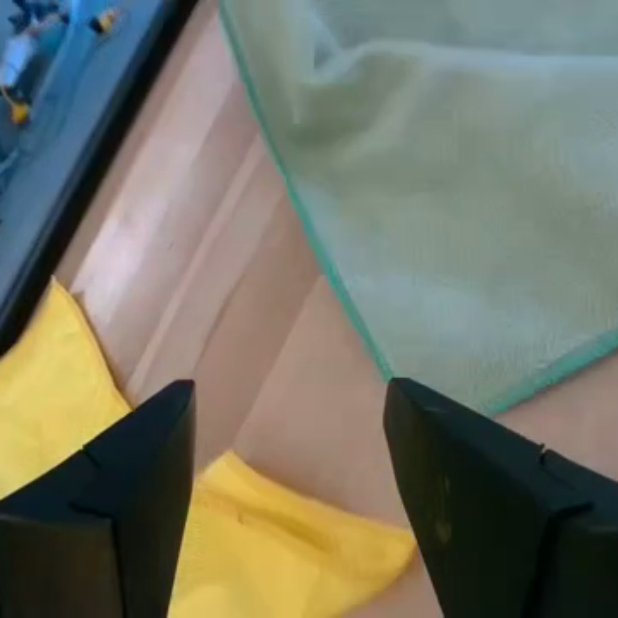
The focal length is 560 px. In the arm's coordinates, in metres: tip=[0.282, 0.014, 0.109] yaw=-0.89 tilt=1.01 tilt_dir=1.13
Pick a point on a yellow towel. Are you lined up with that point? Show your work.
Yellow towel: pixel (287, 558)
Spot straight below the gripper: (462, 508)
Error right in the image ≈ -0.066 m
Error up in the image ≈ -0.013 m
Image right, in the arm's axes = (cos(yaw), sin(yaw)) = (cos(-0.89), sin(-0.89)) = (0.629, -0.777)
Image up, in the arm's axes = (-sin(yaw), cos(yaw)) = (0.777, 0.629)
Move = error right · image right + error up · image up = -0.066 · (0.629, -0.777) + (-0.013) · (0.777, 0.629) = (-0.052, 0.043) m
Target = tip + move = (0.282, 0.014) + (-0.052, 0.043) = (0.230, 0.057) m
Distance to move = √((-0.052)² + 0.043²) = 0.067 m
Lined up (within 0.02 m)? 0.067 ≥ 0.02, so no
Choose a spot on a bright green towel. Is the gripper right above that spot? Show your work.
Bright green towel: pixel (527, 143)
Spot straight below the gripper: (462, 508)
Error right in the image ≈ 0.057 m
Error up in the image ≈ 0.138 m
Image right, in the arm's axes = (cos(yaw), sin(yaw)) = (cos(-0.89), sin(-0.89)) = (0.629, -0.777)
Image up, in the arm's axes = (-sin(yaw), cos(yaw)) = (0.777, 0.629)
Move = error right · image right + error up · image up = 0.057 · (0.629, -0.777) + 0.138 · (0.777, 0.629) = (0.143, 0.043) m
Target = tip + move = (0.282, 0.014) + (0.143, 0.043) = (0.425, 0.057) m
Distance to move = √(0.143² + 0.043²) = 0.149 m
Lined up (within 0.02 m)? 0.149 ≥ 0.02, so no
